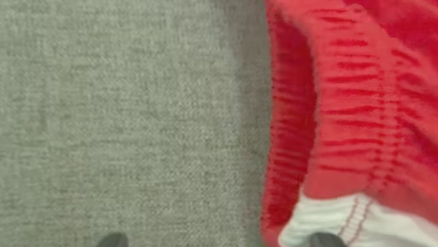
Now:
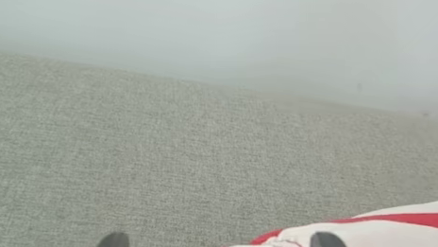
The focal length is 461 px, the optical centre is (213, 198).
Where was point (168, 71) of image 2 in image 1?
out of view
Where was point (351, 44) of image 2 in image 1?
out of view
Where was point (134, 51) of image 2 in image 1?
out of view
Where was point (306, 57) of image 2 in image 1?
out of view
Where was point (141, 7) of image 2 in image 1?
out of view
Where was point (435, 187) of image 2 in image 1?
out of view
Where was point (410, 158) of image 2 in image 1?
out of view
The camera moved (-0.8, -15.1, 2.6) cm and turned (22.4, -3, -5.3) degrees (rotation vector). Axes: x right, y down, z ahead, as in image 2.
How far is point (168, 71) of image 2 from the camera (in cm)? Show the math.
Same point in image 1: out of view, so can't triangulate
Depth ≈ 46.2 cm
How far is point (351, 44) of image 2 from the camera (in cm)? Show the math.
Same point in image 1: out of view, so can't triangulate
Depth ≈ 43.8 cm
